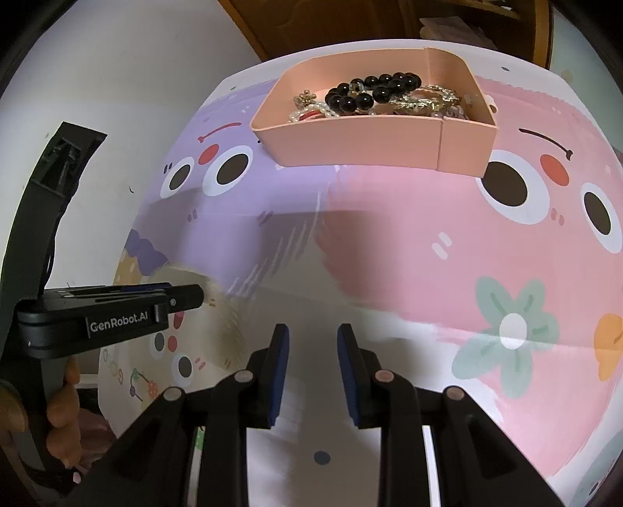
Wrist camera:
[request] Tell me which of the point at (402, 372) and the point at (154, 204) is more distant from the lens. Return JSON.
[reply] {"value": "point at (154, 204)"}
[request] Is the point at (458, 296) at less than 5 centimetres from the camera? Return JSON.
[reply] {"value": false}
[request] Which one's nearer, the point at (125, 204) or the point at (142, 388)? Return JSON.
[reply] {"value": "point at (142, 388)"}
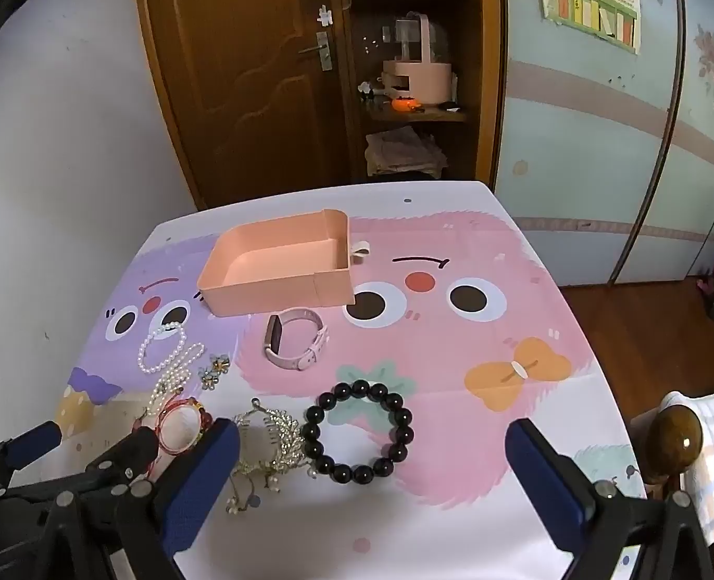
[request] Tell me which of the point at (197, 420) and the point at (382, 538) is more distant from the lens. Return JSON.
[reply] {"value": "point at (197, 420)"}
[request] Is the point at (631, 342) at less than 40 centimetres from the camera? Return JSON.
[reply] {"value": false}
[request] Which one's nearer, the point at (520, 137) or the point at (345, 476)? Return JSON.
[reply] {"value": "point at (345, 476)"}
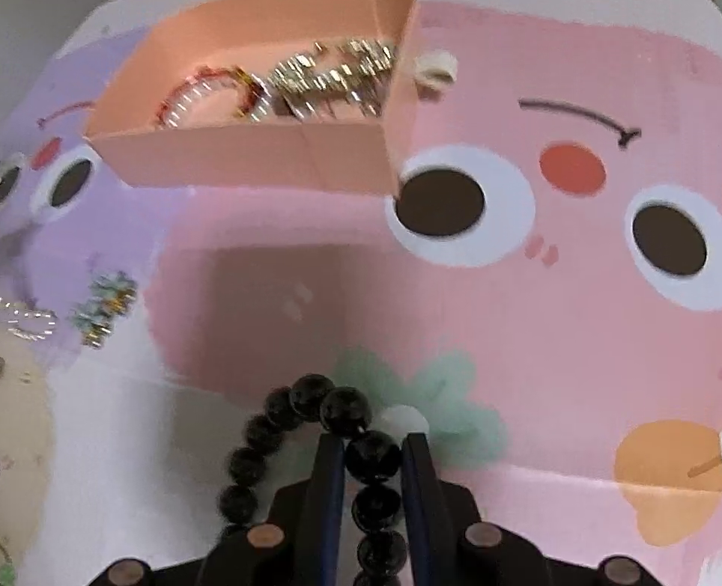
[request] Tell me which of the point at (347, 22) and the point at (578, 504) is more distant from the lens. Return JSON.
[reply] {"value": "point at (347, 22)"}
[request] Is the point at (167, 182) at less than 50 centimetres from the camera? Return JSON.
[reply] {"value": true}
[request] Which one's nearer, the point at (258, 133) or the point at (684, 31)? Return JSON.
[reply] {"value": "point at (258, 133)"}
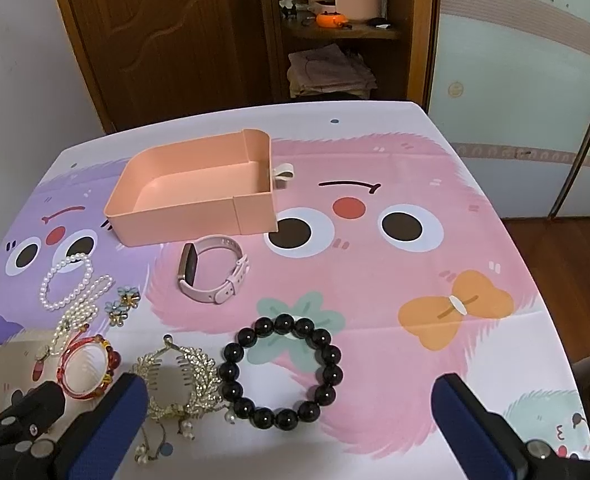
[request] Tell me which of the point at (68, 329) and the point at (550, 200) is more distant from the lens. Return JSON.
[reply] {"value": "point at (550, 200)"}
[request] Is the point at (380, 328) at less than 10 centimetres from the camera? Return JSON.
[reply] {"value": false}
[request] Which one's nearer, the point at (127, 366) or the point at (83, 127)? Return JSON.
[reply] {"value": "point at (127, 366)"}
